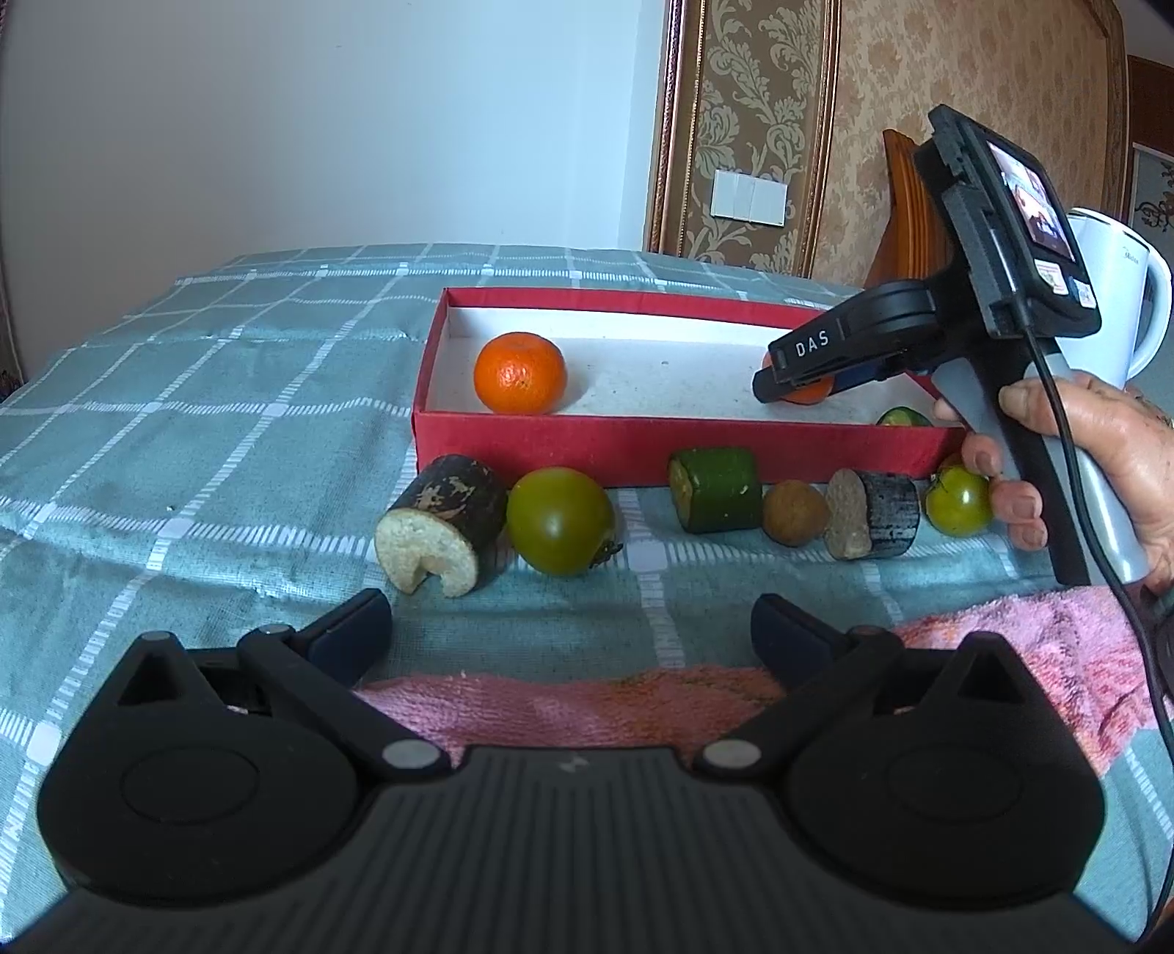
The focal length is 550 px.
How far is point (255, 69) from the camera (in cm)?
59.4
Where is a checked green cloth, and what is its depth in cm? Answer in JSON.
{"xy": [221, 412], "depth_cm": 25.3}
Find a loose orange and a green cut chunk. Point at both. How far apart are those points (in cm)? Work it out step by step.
Loose orange: at (519, 373), depth ≈ 24.3 cm
Green cut chunk: at (716, 489), depth ≈ 18.9 cm
Offset in the image plane ≈ 8.9 cm
Depth offset = 24.3 − 18.9 = 5.4 cm
Distance = √(offset in the image plane² + depth offset²) = √(8.9² + 5.4²) = 10.4 cm
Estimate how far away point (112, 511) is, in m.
0.172
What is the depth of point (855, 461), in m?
0.230
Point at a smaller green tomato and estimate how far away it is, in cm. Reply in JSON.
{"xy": [958, 500], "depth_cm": 19.8}
